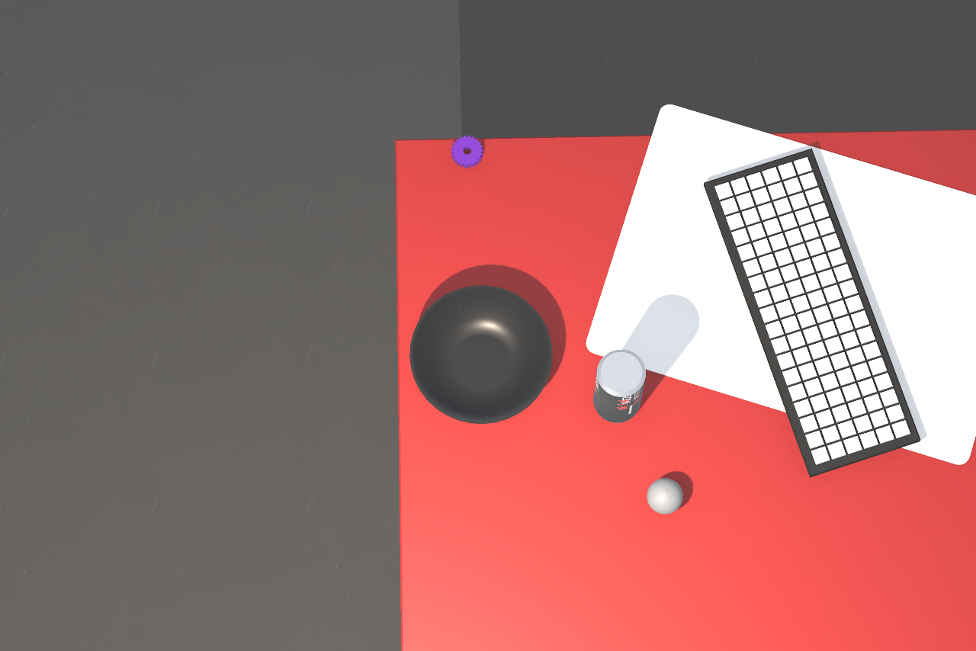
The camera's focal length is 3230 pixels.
<question>What's the camera depth reading for the can at pixel (619, 386)? Round it.</question>
<answer>348 cm.</answer>
<question>If I'm looking through this camera, how far away is the keyboard at pixel (811, 312)? Round it.</question>
<answer>362 cm.</answer>
<question>How far into the scene is the bowl at pixel (480, 354), counting from the camera? Round it.</question>
<answer>362 cm.</answer>
<question>Given the point at (392, 416) and the ball at pixel (665, 495), return the one farther from the camera.</question>
<answer>The point at (392, 416).</answer>
<question>What's farther from the viewpoint: the point at (875, 62) or the point at (763, 197)?</question>
<answer>The point at (875, 62).</answer>
<question>How far away from the viewer does the point at (504, 391) sit? Round it.</question>
<answer>361 cm.</answer>
<question>From the camera, how far is the point at (485, 290)? Round it.</question>
<answer>360 cm.</answer>
<question>what is distance of the point at (669, 132) to the camera
Round it.</question>
<answer>369 cm.</answer>
